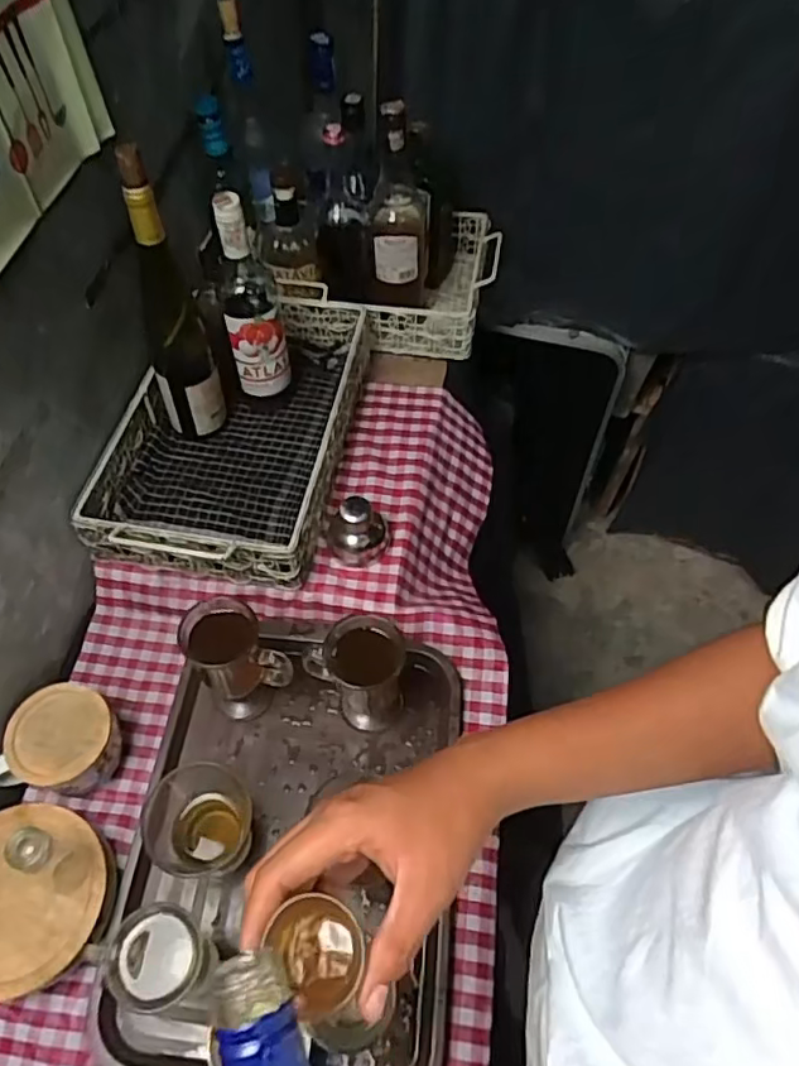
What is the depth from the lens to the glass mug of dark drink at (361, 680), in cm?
69.5
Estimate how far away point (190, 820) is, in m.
0.613
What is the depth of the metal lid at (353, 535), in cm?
79.0
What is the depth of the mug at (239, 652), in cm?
70.0
